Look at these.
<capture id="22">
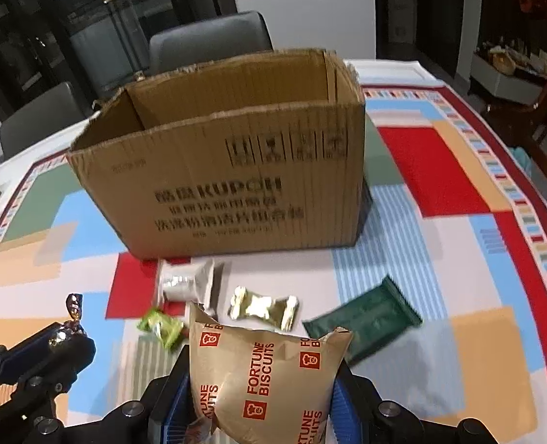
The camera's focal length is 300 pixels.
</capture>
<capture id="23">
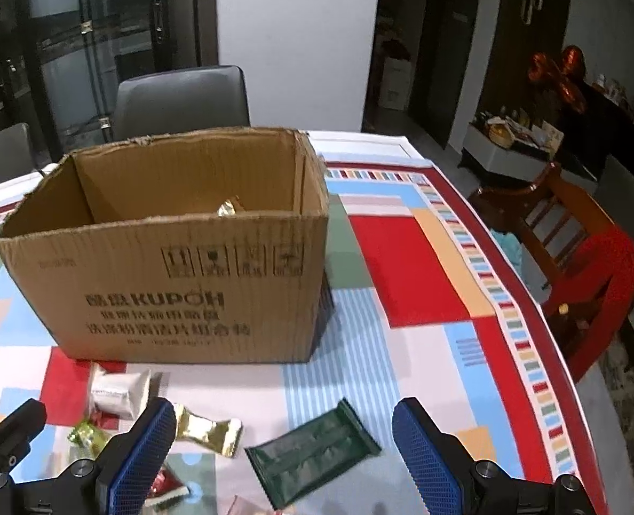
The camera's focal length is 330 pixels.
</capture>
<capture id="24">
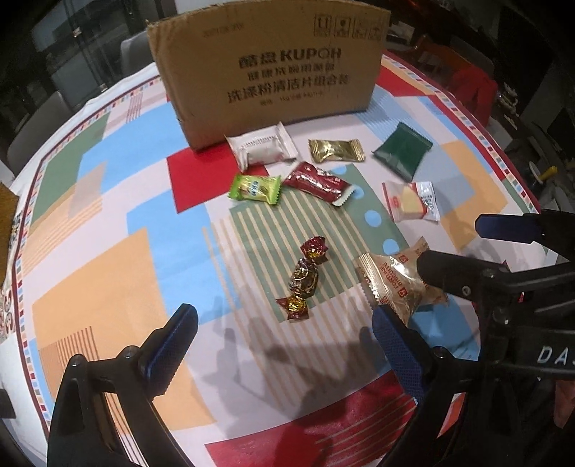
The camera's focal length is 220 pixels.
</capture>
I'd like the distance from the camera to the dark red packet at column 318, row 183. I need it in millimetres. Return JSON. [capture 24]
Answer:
{"result_mm": 183}
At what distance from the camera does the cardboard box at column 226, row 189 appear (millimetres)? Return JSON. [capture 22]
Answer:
{"result_mm": 229}
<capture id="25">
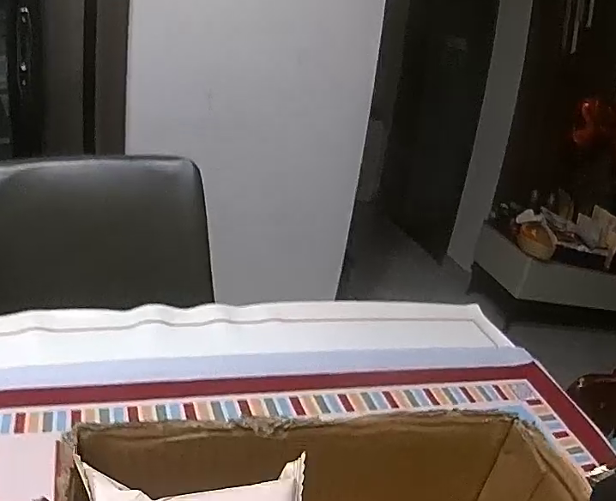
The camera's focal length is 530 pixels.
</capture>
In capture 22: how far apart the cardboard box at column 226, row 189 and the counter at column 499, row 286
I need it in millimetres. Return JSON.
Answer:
{"result_mm": 278}
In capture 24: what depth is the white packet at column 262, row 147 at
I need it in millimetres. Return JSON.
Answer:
{"result_mm": 191}
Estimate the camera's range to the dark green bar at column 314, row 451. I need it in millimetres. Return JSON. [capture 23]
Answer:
{"result_mm": 210}
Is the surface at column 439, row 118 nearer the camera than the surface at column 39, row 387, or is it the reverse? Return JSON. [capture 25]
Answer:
{"result": "surface at column 39, row 387"}
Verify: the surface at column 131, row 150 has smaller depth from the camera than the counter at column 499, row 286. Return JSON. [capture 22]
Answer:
{"result": true}
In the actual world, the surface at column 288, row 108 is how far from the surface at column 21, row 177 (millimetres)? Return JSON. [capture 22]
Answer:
{"result_mm": 747}
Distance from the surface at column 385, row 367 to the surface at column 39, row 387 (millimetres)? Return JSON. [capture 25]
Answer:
{"result_mm": 352}
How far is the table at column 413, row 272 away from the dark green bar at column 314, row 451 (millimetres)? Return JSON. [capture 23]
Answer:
{"result_mm": 235}
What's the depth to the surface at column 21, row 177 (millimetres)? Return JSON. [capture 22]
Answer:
{"result_mm": 559}
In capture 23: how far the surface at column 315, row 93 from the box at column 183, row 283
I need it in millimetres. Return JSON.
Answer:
{"result_mm": 1282}
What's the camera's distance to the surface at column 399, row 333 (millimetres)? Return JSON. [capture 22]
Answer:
{"result_mm": 223}
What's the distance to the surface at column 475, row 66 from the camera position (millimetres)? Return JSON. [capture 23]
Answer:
{"result_mm": 1990}
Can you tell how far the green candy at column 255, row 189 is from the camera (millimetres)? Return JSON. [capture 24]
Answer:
{"result_mm": 184}
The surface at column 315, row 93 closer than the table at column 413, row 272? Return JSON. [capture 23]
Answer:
{"result": false}
